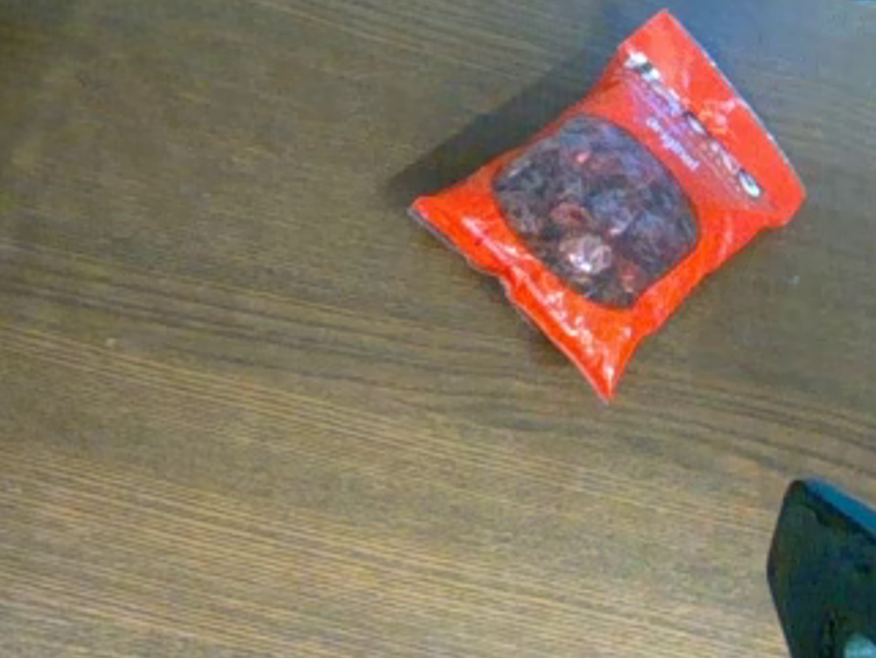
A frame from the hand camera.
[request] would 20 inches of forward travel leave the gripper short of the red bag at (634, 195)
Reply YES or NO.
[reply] NO
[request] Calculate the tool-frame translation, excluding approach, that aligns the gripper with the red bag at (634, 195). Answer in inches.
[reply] The gripper should go 5.0 inches to the right and 3.4 inches down.
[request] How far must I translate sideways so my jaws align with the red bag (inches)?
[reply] Estimate: 5.0 inches to the right.
